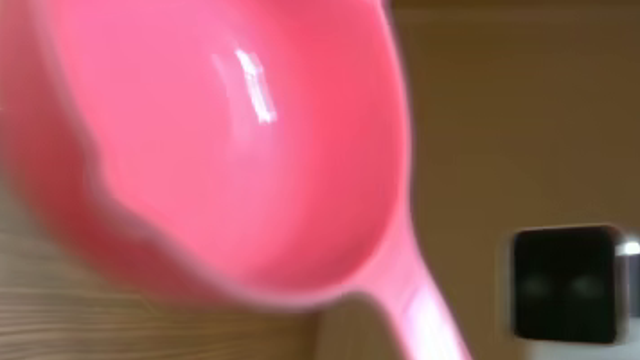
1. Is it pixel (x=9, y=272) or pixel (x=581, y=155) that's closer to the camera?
pixel (x=9, y=272)
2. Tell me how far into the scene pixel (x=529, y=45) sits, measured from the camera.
around 90.0 centimeters
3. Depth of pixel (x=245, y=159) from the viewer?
around 11.0 centimeters
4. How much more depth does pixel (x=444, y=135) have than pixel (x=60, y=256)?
around 50.5 centimeters
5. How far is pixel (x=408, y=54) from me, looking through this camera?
around 96.4 centimeters
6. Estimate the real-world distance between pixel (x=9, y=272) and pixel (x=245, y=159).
around 33.0 centimeters
